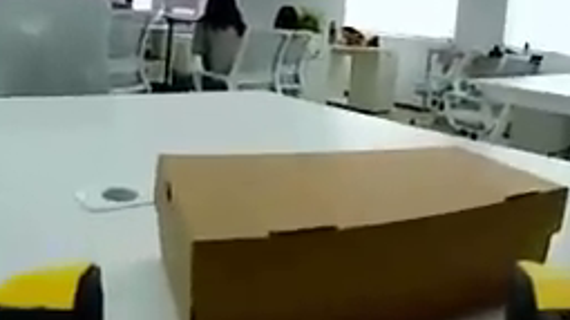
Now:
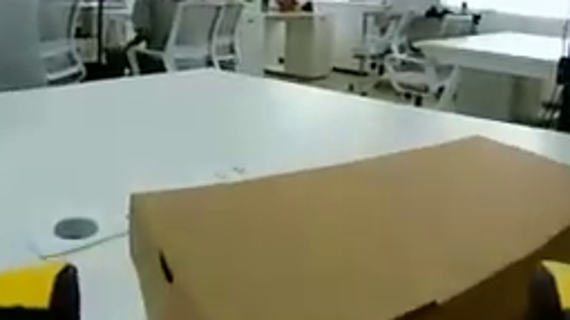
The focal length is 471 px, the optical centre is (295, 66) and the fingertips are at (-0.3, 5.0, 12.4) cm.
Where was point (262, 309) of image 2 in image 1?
[222, 213]
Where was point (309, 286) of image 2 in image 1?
[260, 208]
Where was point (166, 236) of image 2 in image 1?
[175, 174]
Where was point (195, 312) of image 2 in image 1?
[179, 213]
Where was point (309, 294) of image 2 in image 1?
[258, 211]
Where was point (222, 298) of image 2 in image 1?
[200, 206]
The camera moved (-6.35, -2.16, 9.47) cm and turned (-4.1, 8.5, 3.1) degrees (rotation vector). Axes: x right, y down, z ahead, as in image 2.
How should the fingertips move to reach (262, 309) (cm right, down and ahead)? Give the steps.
Same point in image 1: (222, 213)
Lens distortion: too large to triangulate
Depth by eye: about 15.7 cm
Right of the camera: about -1.2 cm
Down from the camera: about 9.0 cm
From the fingertips = (right, down, depth) - fingertips = (-1.2, 9.0, 15.7) - (-0.3, 5.0, 12.4) = (-0.9, 4.0, 3.3) cm
Between the fingers? no
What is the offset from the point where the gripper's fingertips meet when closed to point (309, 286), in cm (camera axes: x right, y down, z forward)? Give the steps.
Same point in image 1: (260, 208)
Lens distortion: large, but it has little effect on this depth
Without the rotation = (260, 208) rotated by (4.1, -8.5, -3.1) degrees = (197, 178)
Shift in x = 197 - 309 = -112 px
Pixels from centre = 197 - 295 = -98 px
Depth = (focal length * move right - pixels from centre * move ahead) / shift = (471 * (-6.35) - (-98) * 9.47) / (-112) = (-2990.85 - (-928.06)) / (-112) = -2062.79 / (-112) = 18.4 cm
Right of the camera: about 0.6 cm
Down from the camera: about 9.3 cm
From the fingertips = (right, down, depth) - fingertips = (0.6, 9.3, 18.4) - (-0.3, 5.0, 12.4) = (0.9, 4.3, 6.0) cm
Between the fingers? no
